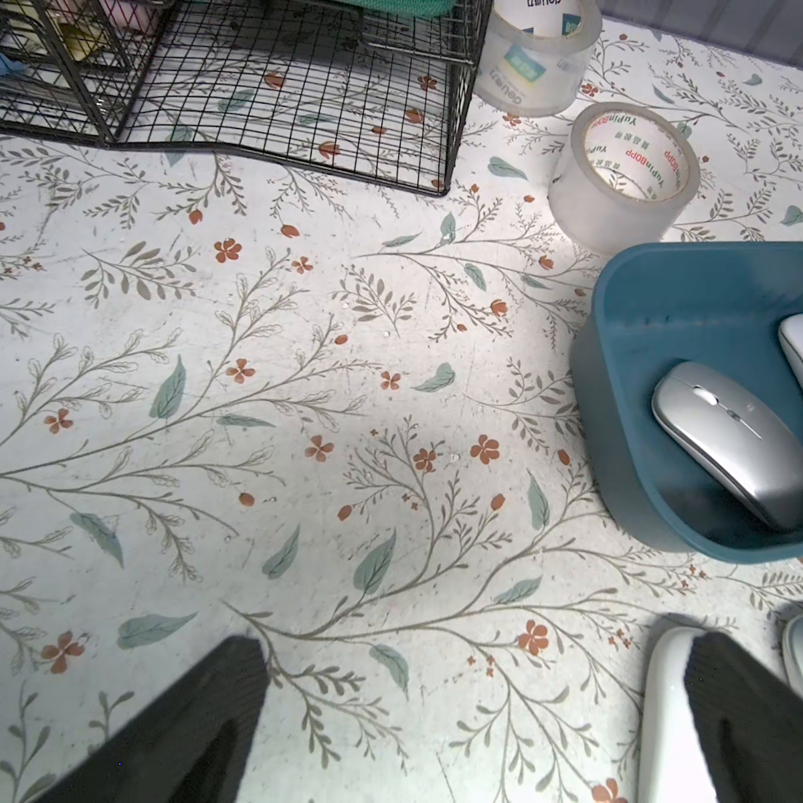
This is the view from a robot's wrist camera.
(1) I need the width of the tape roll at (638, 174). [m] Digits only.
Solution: 0.089
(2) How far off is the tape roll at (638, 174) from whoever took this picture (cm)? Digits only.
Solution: 35.7
